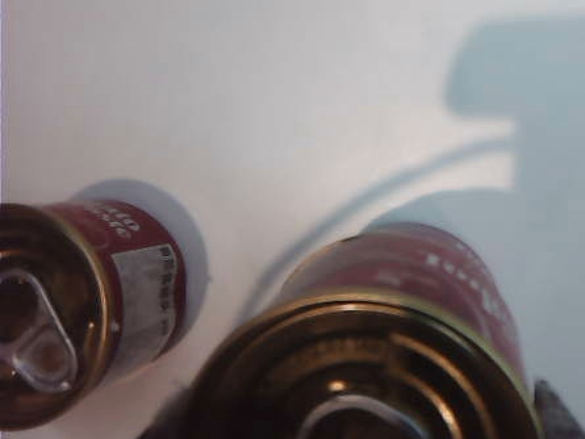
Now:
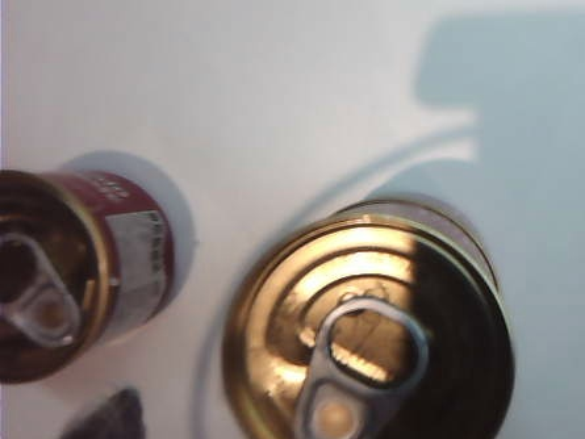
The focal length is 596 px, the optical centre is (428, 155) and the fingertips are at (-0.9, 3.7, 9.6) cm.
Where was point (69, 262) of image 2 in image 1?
[71, 301]
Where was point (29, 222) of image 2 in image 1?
[32, 258]
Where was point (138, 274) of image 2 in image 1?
[143, 315]
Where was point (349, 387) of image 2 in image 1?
out of view
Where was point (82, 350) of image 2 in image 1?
[81, 395]
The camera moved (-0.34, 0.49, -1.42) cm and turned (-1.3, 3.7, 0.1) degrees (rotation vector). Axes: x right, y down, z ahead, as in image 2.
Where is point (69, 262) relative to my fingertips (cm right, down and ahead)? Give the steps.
In image 1: (71, 301)
Lens distortion: small
Corrected for the turn = (71, 301) rotated by (1.3, -3.7, -0.1) degrees = (19, 293)
Parallax in x = 19 - 69 = -50 px
Pixels from centre = 19 - 428 = -409 px
Depth = (focal length · move right - pixels from centre · move ahead) / parallax = (596 · (-0.34) - (-409) · (-1.42)) / (-50) = (-202.64 - 580.78) / (-50) = -783.42 / (-50) = 15.7 cm
Right of the camera = (x - centre x) · depth / focal length = (69 - 428) · 15.7 / 596 = -9.5 cm
Down from the camera = (y - centre y) · depth / focal length = (262 - 155) · 15.7 / 596 = 2.8 cm
From the fingertips = (right, down, depth) - fingertips = (-9.5, 2.8, 15.7) - (-0.9, 3.7, 9.6) = (-8.6, -0.9, 6.1) cm
Between the fingers? no
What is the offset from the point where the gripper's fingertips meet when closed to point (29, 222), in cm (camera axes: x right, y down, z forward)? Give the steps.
In image 1: (32, 258)
Lens distortion: small
Corrected for the turn = (32, 258) rotated by (1.3, -3.7, -0.1) degrees = (-24, 249)
Parallax in x = -24 - 29 = -53 px
Pixels from centre = -24 - 428 = -452 px
Depth = (focal length · move right - pixels from centre · move ahead) / parallax = (596 · (-0.34) - (-452) · (-1.42)) / (-53) = (-202.64 - 641.84) / (-53) = -844.48 / (-53) = 15.9 cm
Right of the camera = (x - centre x) · depth / focal length = (29 - 428) · 15.9 / 596 = -10.6 cm
Down from the camera = (y - centre y) · depth / focal length = (222 - 155) · 15.9 / 596 = 1.8 cm
From the fingertips = (right, down, depth) - fingertips = (-10.6, 1.8, 15.9) - (-0.9, 3.7, 9.6) = (-9.7, -1.9, 6.3) cm
Between the fingers? no
